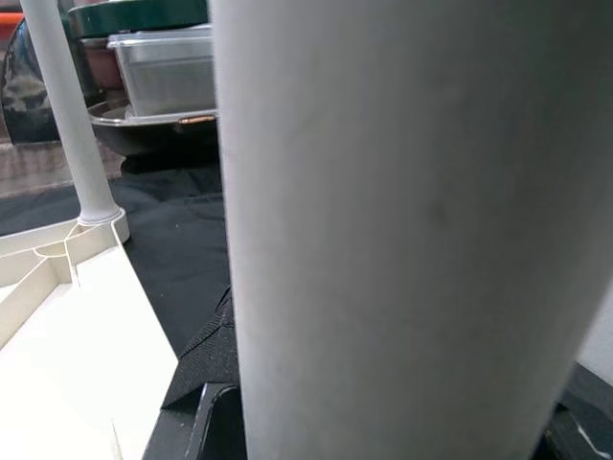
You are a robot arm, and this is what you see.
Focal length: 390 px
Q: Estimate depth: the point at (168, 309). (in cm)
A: Approximately 35.2 cm.
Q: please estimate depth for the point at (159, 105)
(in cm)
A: Approximately 66.8 cm.
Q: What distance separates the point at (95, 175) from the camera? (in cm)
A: Approximately 43.6 cm.
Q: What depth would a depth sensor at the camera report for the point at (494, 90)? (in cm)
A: Approximately 3.8 cm.
